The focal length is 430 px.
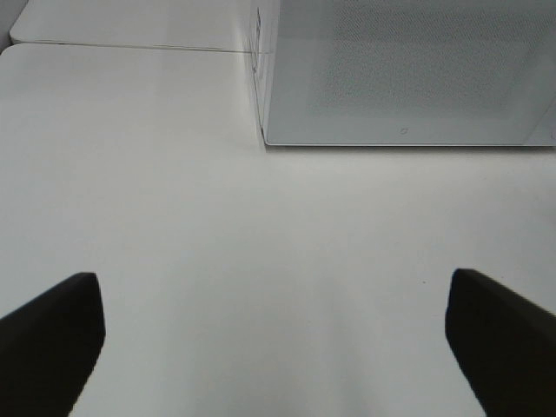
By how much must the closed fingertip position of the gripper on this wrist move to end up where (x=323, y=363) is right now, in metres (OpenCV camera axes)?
(0.036, 0.099, 0.204)

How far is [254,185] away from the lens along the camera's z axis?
0.45m

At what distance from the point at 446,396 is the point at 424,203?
0.20m

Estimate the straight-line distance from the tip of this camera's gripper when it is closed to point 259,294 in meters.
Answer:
0.25

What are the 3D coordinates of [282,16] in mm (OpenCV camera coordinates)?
(6, -151, 377)

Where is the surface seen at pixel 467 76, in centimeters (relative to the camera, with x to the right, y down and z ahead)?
(20.3, -12.0, 45.9)

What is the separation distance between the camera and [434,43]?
426mm

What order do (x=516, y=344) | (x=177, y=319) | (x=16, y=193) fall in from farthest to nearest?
(x=16, y=193), (x=177, y=319), (x=516, y=344)

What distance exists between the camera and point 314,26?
1.302ft

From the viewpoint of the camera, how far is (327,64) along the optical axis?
1.403 ft

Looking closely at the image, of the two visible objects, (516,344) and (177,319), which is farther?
(177,319)

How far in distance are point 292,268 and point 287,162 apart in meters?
0.14

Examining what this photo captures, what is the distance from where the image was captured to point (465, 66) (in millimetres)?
450

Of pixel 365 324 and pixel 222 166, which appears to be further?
pixel 222 166

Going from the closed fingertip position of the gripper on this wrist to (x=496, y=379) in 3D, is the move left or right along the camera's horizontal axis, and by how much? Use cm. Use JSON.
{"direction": "right", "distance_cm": 5.1}

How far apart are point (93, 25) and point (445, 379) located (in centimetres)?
65.6

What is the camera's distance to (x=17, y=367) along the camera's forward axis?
83mm

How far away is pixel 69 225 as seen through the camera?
0.40m

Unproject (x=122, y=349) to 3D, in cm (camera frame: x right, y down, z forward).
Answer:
(-11.3, 11.8, 32.0)

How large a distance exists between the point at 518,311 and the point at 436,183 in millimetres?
415

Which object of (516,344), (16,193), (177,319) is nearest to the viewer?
(516,344)

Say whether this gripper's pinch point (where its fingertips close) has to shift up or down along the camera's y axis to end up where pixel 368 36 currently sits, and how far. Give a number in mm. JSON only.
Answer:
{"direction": "up", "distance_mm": 178}

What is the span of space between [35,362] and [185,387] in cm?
24.0

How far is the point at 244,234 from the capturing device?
0.40m

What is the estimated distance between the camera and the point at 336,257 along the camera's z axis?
0.39 meters

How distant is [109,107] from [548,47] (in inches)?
19.27
